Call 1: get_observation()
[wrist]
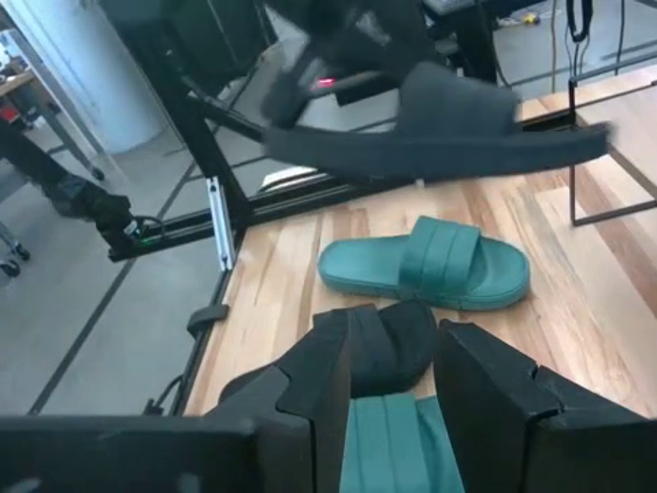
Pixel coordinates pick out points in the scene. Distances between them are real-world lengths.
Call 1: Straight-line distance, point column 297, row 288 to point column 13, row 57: 428 centimetres.
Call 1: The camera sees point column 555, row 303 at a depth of 44 centimetres.
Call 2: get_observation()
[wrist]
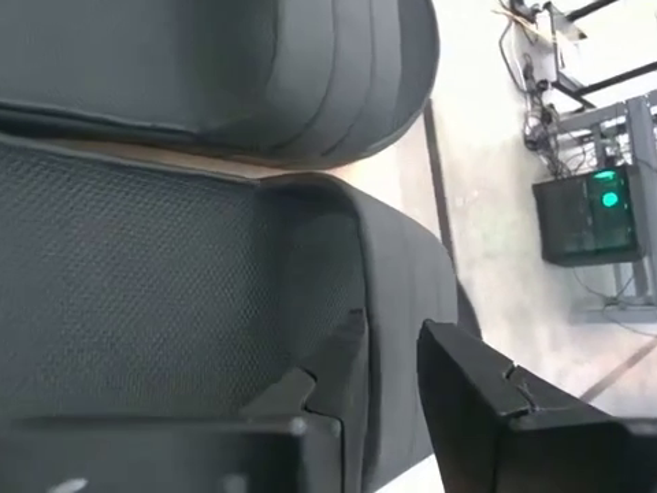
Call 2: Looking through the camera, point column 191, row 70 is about 12 centimetres away.
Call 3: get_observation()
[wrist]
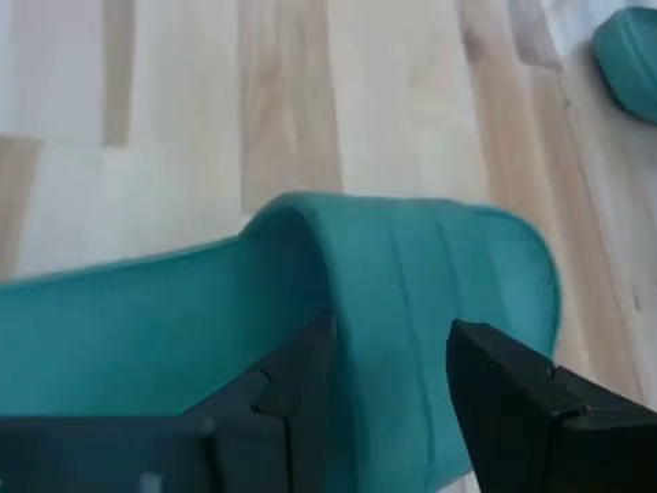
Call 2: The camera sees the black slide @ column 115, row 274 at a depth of 11 centimetres.
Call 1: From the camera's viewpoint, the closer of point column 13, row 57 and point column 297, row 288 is point column 297, row 288.
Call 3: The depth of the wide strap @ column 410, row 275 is 13 centimetres.
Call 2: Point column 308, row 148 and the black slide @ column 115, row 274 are 6 centimetres apart.
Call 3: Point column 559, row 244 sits 24 centimetres from the camera.
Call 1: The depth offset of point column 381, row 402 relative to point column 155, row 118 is -425 centimetres.
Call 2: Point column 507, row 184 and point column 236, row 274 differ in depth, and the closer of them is point column 236, row 274.
